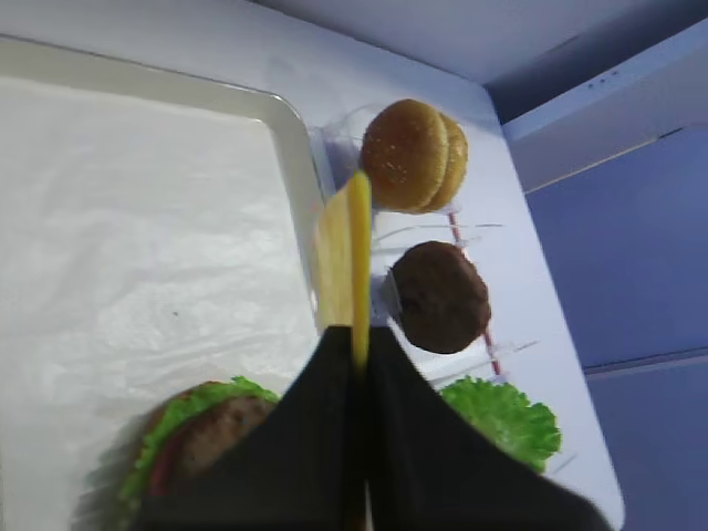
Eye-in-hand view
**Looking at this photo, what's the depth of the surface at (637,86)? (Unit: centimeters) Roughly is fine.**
approx. 68 cm

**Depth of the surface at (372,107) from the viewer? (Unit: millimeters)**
approx. 546 mm

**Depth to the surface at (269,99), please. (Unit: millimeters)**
approx. 419 mm

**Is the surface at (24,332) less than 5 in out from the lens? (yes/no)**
no

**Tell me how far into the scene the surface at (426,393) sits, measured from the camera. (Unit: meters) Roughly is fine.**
approx. 0.09 m

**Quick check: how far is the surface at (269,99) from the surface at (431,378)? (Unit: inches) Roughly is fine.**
approx. 11 in

